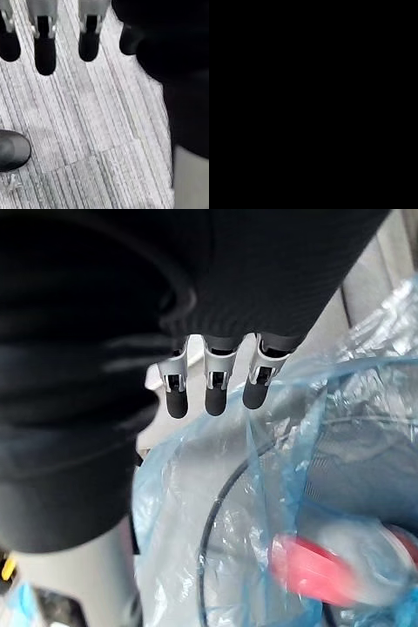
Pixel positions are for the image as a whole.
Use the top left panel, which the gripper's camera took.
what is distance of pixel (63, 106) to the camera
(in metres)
0.488 metres
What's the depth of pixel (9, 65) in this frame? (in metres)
0.460 metres
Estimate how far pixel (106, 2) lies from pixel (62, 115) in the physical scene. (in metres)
0.360 metres
